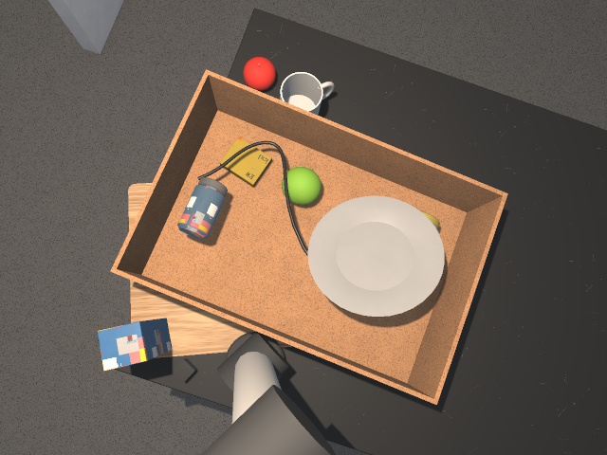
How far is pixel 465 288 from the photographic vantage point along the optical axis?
0.90 m

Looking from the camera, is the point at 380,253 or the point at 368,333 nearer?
the point at 380,253

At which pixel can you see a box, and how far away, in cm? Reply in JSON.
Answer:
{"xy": [134, 343], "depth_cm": 77.9}

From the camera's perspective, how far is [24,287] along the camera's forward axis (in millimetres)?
1861

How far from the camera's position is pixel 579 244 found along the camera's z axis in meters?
1.08

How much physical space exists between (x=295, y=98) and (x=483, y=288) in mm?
578

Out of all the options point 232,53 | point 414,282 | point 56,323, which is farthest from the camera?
point 232,53

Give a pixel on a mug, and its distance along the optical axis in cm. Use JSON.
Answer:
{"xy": [304, 91], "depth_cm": 106.0}

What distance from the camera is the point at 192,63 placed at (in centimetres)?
204.5

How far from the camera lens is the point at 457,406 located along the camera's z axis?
3.296 ft

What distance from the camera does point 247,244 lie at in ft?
3.36

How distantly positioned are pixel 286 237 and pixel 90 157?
1267 millimetres

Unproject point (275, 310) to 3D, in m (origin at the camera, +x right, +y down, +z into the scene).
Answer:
(-0.057, 0.170, 1.006)

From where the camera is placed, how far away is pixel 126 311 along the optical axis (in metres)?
1.87

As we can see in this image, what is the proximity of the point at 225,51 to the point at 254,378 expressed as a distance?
1720mm

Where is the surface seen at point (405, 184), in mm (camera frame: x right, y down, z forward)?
(218, -92, 1047)

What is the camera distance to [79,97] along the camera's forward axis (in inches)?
78.35

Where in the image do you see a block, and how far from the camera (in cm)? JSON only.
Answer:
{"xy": [184, 370], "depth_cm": 95.0}

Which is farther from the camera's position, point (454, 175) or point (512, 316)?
point (512, 316)

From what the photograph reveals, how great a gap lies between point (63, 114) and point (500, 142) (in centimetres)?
167.9
